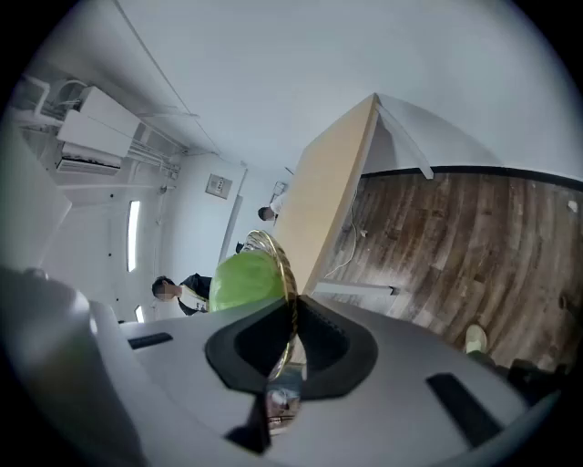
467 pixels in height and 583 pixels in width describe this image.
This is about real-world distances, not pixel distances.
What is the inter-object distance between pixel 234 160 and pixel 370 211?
2933 mm

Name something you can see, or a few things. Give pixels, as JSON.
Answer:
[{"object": "vegetable", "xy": [242, 280]}]

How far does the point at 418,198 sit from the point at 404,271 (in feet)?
1.852

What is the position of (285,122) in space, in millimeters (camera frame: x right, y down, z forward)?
(-65, -891, 948)

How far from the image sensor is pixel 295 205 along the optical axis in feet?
3.179

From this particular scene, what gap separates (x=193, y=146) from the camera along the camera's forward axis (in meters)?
2.456

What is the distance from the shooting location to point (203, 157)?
266.4 centimetres

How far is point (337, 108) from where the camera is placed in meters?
0.621

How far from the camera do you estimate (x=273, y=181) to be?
3216 mm

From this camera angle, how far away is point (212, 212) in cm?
299.2

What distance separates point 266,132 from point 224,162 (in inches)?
86.10

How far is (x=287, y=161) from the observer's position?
1903 mm

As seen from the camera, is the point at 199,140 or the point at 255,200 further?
the point at 255,200

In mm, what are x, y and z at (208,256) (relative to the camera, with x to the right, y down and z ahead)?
(-2175, 631, 3148)

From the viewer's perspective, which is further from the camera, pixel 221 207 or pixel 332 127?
pixel 221 207

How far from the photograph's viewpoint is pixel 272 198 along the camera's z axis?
10.187 feet

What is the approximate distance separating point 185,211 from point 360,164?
12.104ft

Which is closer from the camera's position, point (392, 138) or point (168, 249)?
point (392, 138)
